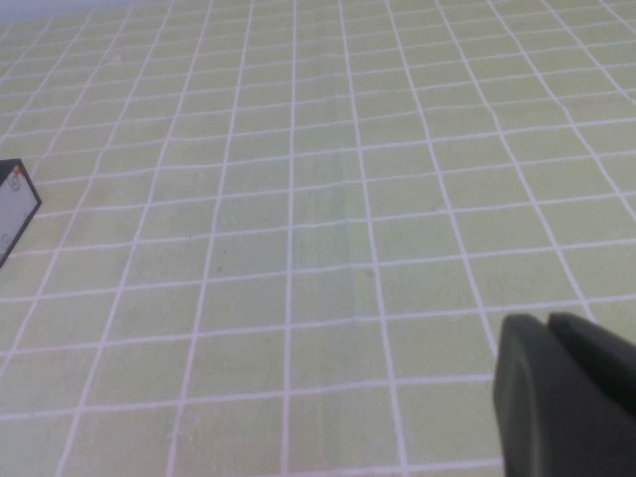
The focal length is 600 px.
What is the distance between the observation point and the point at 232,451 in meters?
0.270

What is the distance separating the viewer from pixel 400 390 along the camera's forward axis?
11.15 inches

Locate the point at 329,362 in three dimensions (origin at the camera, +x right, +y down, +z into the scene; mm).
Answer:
(7, 55, 300)

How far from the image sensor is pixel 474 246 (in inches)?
13.80

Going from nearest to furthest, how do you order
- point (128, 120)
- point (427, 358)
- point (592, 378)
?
point (592, 378) → point (427, 358) → point (128, 120)

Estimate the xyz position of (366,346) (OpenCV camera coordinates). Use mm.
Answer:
(25, 48, 305)

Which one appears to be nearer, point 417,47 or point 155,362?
point 155,362

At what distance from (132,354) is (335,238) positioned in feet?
0.443

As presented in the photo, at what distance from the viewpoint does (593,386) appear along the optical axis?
88 mm

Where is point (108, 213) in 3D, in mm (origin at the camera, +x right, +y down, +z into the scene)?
(-144, -26, 420)

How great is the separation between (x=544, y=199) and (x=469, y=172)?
5.3cm

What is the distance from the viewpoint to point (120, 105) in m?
0.542

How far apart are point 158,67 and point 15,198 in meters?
0.252

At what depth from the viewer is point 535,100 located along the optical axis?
0.465m

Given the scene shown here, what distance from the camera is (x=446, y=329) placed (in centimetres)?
30.7

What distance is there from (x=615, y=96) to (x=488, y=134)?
0.106 meters

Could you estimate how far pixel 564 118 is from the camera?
441mm

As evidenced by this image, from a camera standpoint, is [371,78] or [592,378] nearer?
[592,378]

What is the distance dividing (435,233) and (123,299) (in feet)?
0.620

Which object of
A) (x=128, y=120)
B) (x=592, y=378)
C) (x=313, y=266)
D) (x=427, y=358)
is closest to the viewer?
(x=592, y=378)

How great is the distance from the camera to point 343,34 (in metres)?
0.605

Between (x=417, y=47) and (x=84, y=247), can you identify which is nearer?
(x=84, y=247)

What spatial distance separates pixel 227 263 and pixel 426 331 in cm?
12.9
